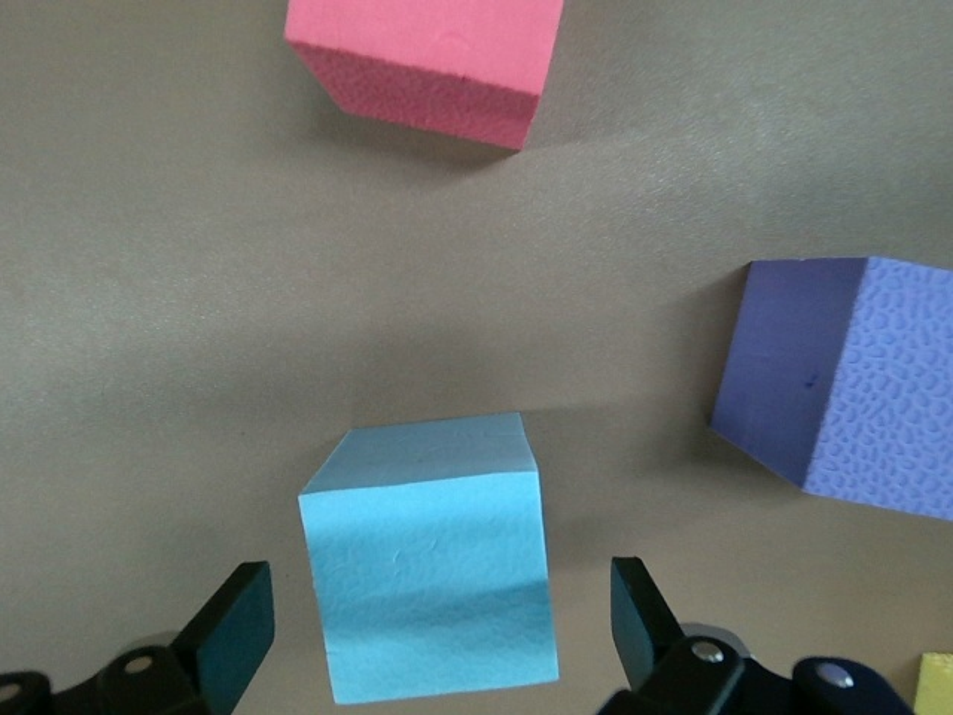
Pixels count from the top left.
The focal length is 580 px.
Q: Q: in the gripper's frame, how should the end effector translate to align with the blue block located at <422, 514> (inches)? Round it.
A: left: 0, then up: 1
